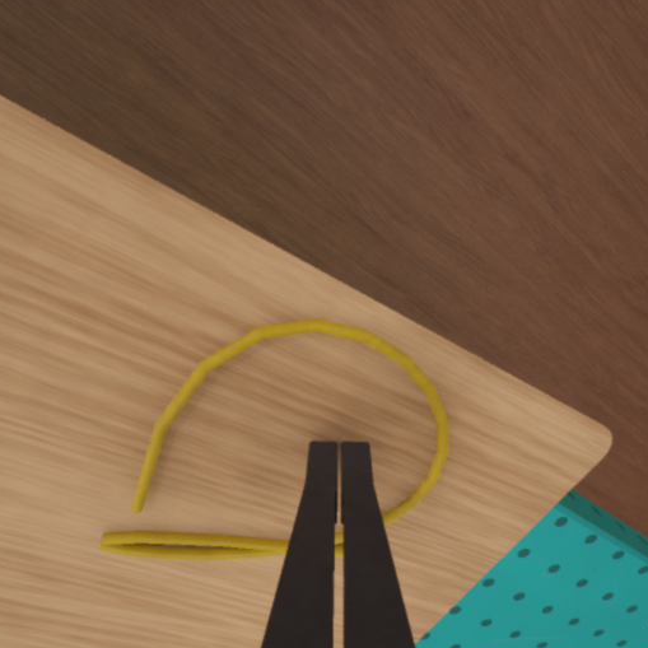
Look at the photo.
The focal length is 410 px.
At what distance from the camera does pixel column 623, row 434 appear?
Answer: ~102.7 cm
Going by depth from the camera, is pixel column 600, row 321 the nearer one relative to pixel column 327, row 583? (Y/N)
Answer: N
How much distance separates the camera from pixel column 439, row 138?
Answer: ~68.8 cm
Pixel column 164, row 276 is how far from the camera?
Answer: ~10.6 cm
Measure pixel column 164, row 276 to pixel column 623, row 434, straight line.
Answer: ~124.8 cm
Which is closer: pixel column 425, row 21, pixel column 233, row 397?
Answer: pixel column 233, row 397
